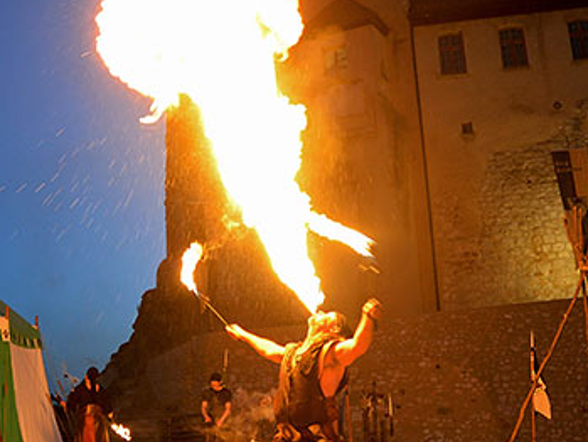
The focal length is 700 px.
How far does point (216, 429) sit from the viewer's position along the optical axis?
10.6 meters

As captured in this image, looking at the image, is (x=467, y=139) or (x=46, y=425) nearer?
(x=46, y=425)

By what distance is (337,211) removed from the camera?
23679 millimetres

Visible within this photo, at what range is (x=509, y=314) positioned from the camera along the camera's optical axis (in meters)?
16.4

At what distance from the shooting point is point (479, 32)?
2426 cm

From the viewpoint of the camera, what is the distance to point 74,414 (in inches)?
382

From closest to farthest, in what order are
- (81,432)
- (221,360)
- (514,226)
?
1. (81,432)
2. (221,360)
3. (514,226)

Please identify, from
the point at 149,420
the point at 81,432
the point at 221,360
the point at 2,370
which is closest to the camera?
the point at 81,432

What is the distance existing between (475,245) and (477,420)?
879cm

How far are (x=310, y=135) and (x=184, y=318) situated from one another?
1275 cm

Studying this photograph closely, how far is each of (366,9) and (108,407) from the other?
18.6 m

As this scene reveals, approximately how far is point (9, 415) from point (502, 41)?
1991cm

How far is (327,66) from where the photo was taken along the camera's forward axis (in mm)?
23958

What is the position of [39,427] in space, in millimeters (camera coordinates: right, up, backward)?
(-4483, -3637, -12165)

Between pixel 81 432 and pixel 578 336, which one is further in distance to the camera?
pixel 578 336

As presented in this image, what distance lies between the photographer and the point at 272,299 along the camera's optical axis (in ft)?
81.9

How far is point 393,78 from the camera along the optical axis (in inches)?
996

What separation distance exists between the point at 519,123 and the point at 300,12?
9.75 m

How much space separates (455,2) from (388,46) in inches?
108

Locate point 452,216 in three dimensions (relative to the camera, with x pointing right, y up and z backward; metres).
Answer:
(5.37, 0.14, -23.76)

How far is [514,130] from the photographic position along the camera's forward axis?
23.8m

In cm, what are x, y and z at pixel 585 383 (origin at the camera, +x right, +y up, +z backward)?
(642, -358, -1547)
